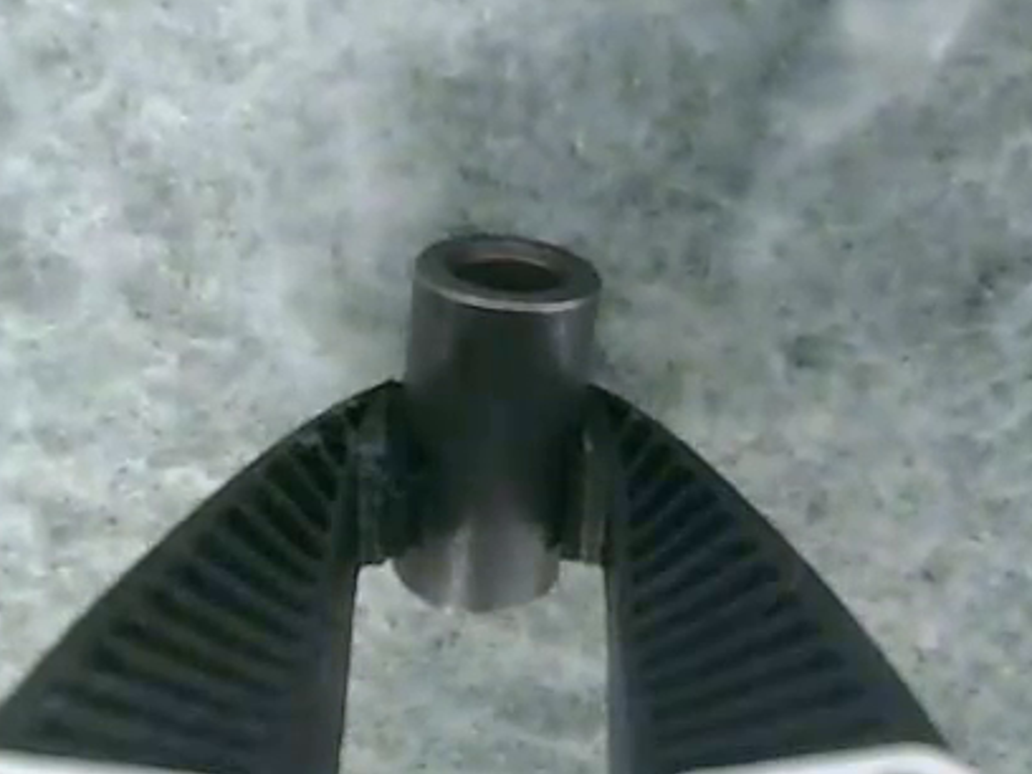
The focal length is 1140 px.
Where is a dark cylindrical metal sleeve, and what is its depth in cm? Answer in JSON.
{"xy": [502, 307], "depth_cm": 10.7}
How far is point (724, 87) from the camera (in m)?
0.120
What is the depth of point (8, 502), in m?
0.134
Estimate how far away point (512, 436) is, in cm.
11.1
